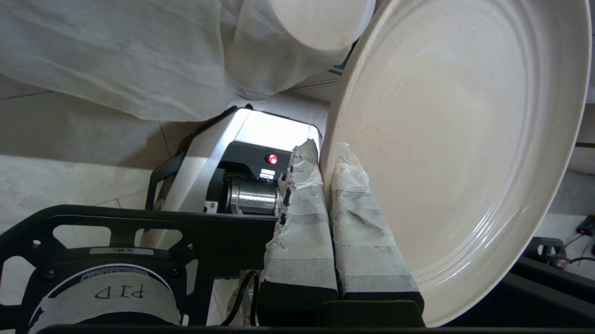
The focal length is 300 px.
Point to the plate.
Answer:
[460, 139]

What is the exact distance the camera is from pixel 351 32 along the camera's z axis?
1.972ft

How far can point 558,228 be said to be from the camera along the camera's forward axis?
6.554 ft

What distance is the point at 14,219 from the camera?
2.535 ft
